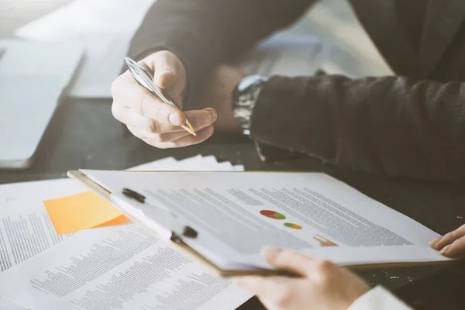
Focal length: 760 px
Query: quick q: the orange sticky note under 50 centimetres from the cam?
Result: No.
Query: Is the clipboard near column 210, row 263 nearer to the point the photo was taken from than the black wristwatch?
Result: Yes.
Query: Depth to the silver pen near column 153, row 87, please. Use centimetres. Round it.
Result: ~74 centimetres.
